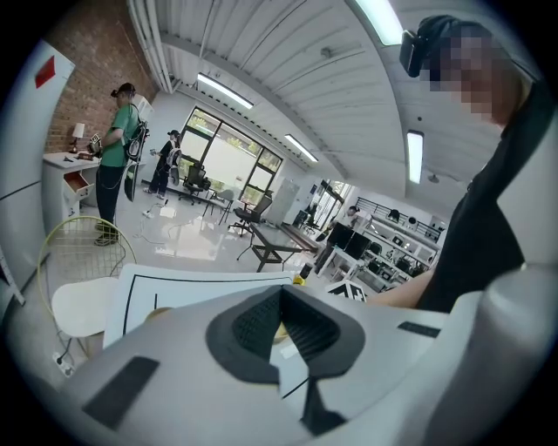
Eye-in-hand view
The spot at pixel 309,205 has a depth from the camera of 4876mm.
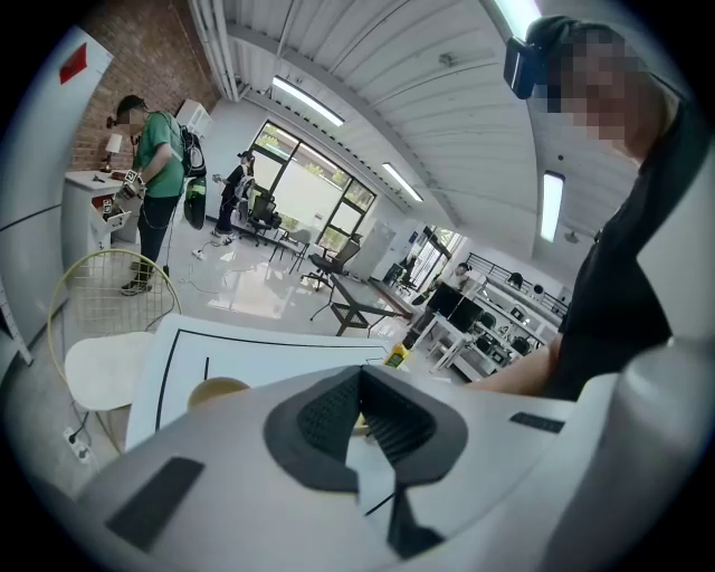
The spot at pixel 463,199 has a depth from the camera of 2760mm.
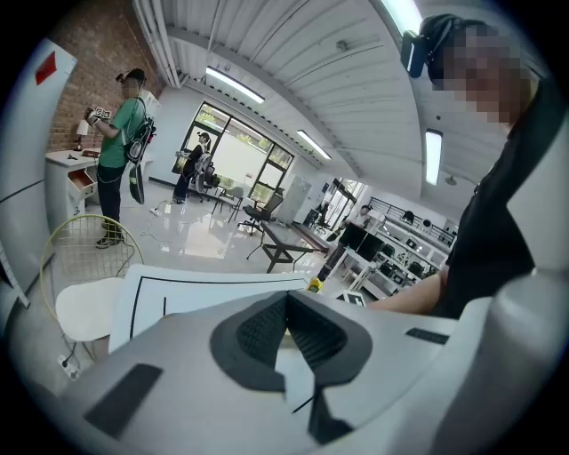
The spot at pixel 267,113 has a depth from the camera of 2909mm.
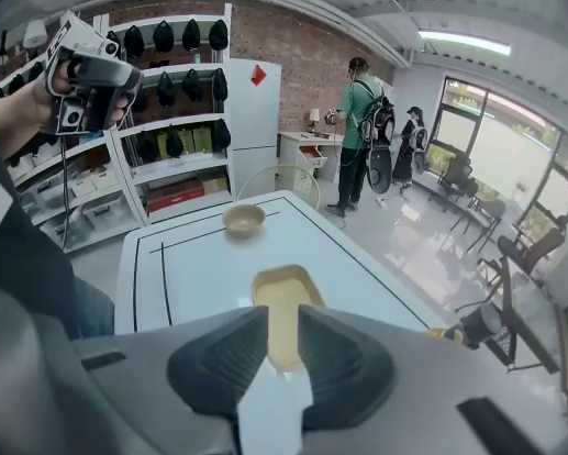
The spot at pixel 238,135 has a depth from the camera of 1439mm.
